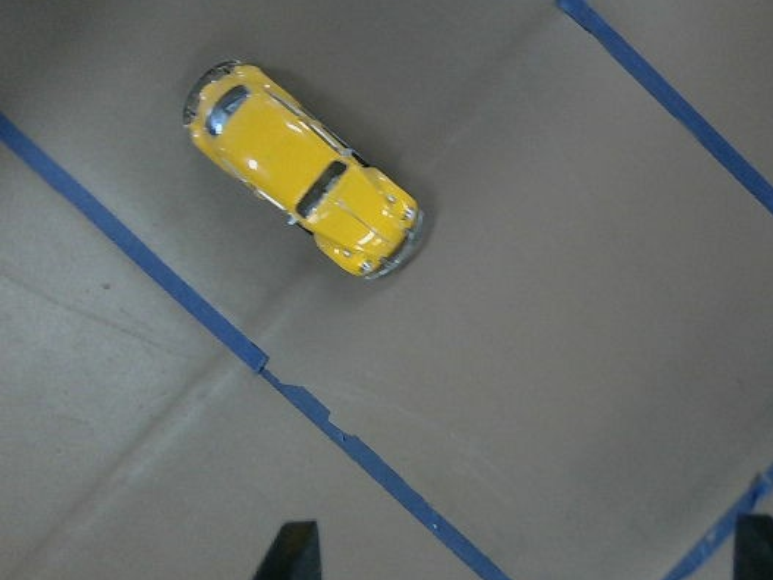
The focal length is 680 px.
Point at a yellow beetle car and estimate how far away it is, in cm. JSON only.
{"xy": [250, 127], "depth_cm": 30.5}
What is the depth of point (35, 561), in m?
0.351
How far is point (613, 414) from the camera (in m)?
0.354
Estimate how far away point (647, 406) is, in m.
0.354
